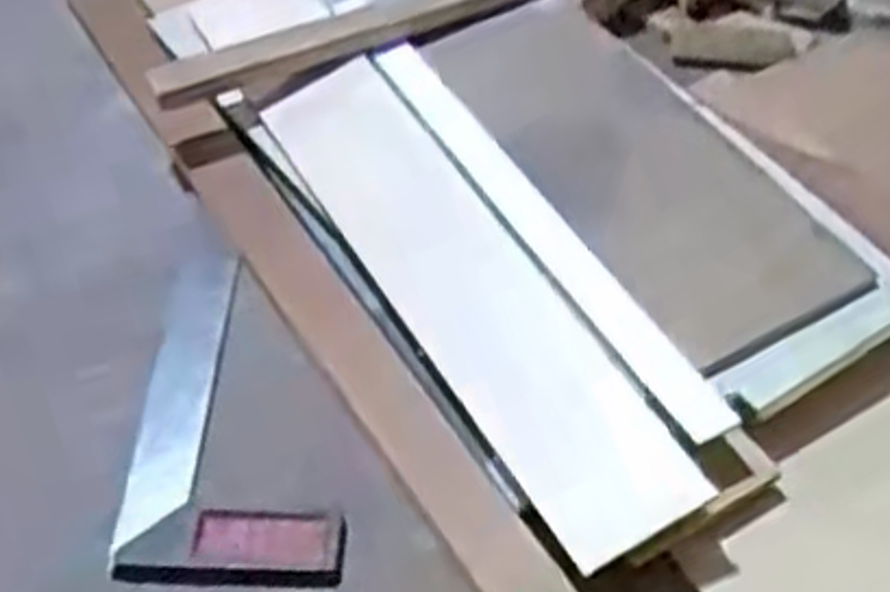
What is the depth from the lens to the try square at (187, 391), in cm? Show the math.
Opposite edges: (218, 250), (218, 586)
Real span across the view ~ 19.7 cm
Span in pixels = 586 - 250 = 336 px
Focal length ~ 1290 px
Distance = focal length * real span / span in pixels = 1290 * 19.7 / 336 = 75.6 cm
